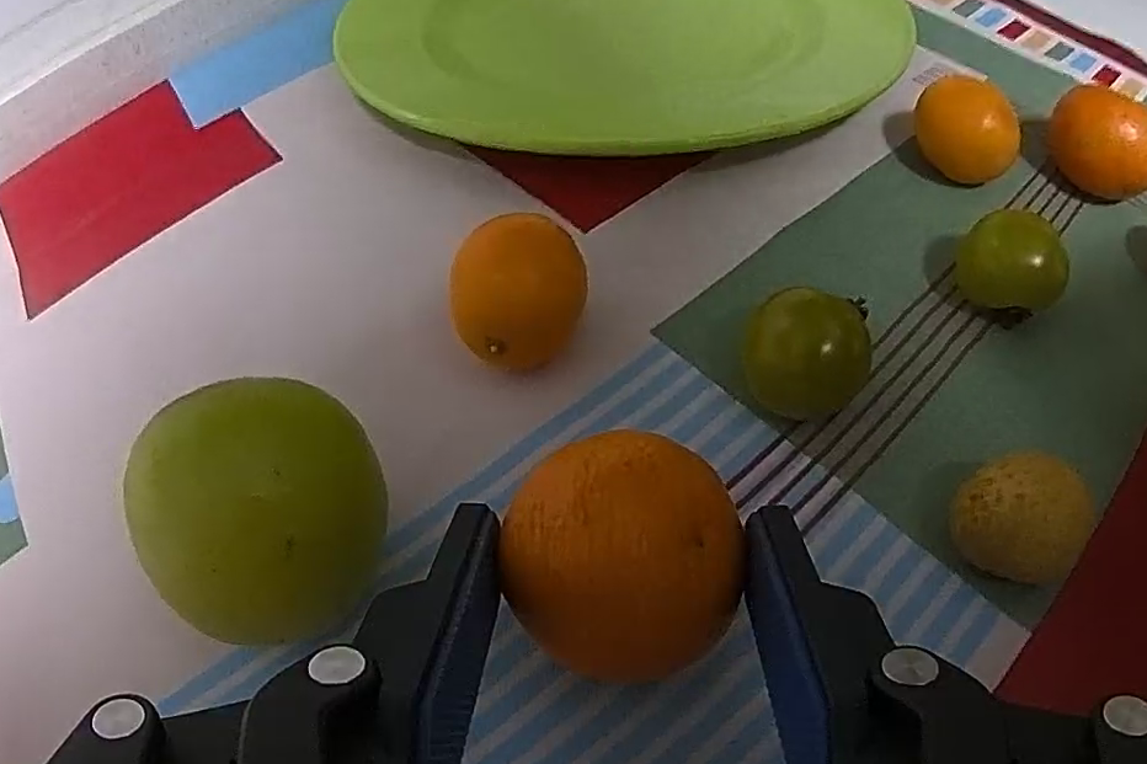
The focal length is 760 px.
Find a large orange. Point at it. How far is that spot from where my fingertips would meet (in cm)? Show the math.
Where the fingertips would meet: at (620, 527), depth ≈ 13.1 cm
Large orange: at (619, 532), depth ≈ 10.1 cm
Ahead = object depth − fingertip depth = 10.1 − 13.1 = -3.0 cm
Right of the fingertips ≈ 0.0 cm
Down from the fingertips ≈ -0.7 cm
Straight-line distance = √(ahead² + right² + down²) = √((-3.0)² + 0.0² + (-0.7)²) = 3.1 cm
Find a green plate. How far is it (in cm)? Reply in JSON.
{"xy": [585, 27], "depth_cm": 27.4}
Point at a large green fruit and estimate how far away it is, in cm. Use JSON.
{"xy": [257, 505], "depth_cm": 10.5}
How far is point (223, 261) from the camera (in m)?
0.204
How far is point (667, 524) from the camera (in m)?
0.102
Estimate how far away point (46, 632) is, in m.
0.125
